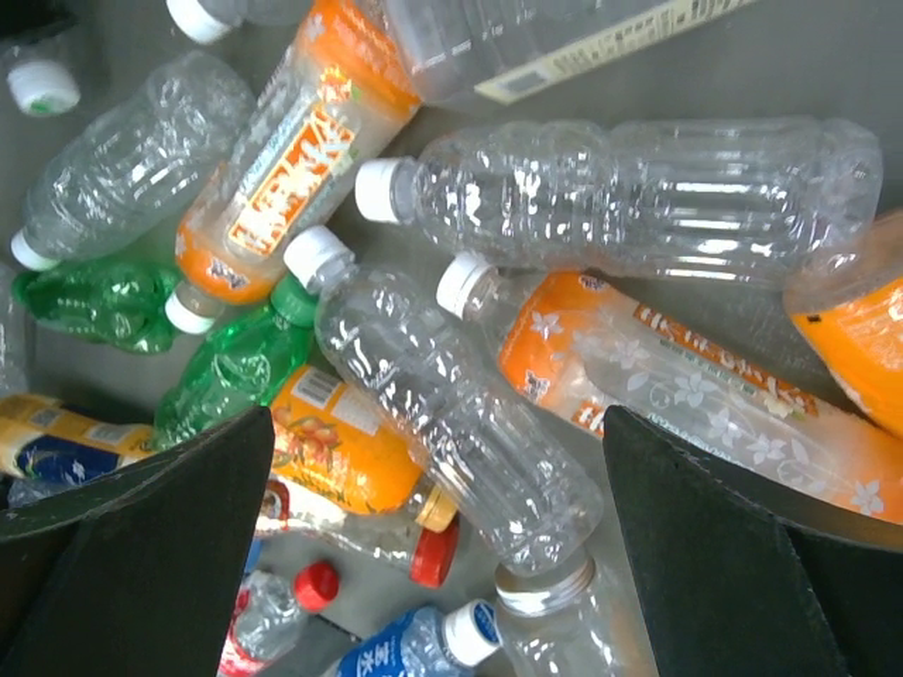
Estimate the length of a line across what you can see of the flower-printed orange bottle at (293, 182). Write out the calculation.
Actual span ~ 5.4 cm
Edge pixels: (236, 146), (334, 208)
Apparent span = sqrt((334 - 236)**2 + (208 - 146)**2) = 116 px
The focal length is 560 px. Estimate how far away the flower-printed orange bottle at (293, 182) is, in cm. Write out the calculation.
Depth = focal length * actual span / apparent span = 560 * 5.4 / 116 = 26.1 cm
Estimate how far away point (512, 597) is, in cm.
27.8
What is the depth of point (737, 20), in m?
0.23
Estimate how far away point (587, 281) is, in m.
0.25
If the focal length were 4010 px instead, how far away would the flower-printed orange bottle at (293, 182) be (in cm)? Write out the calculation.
Depth = focal length * actual span / apparent span = 4010 * 5.4 / 116 = 186.7 cm
